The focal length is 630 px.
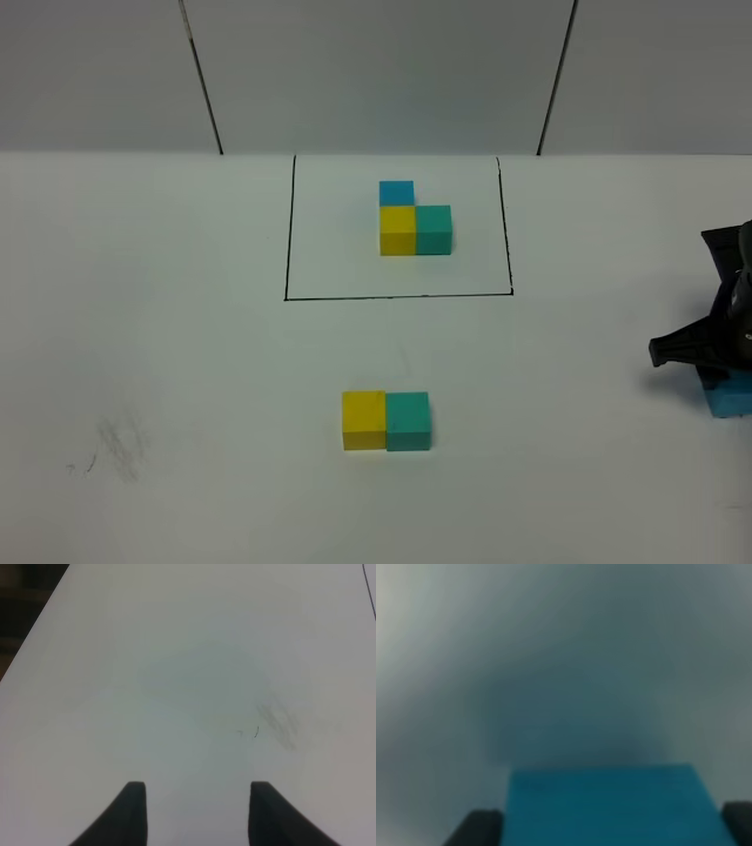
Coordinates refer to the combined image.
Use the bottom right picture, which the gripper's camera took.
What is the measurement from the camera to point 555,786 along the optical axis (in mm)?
131

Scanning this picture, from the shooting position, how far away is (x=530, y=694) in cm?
13.1

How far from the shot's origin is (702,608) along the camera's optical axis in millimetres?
129

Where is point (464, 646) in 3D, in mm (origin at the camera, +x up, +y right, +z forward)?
(11, -20, 125)

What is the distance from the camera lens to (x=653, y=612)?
0.129 m

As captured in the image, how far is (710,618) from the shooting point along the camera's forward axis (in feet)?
0.427

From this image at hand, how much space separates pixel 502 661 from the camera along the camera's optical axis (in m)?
0.127

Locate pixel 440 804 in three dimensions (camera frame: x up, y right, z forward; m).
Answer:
(-0.021, -0.026, 0.135)

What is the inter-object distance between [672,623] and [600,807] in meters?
0.040

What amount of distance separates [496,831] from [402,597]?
0.047m

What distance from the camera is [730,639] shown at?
132mm

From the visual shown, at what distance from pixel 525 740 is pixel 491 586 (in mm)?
33

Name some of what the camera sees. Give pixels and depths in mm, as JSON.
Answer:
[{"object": "cube", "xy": [619, 840], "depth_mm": 111}]

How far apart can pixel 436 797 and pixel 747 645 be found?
0.239 feet

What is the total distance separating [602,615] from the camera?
0.128m
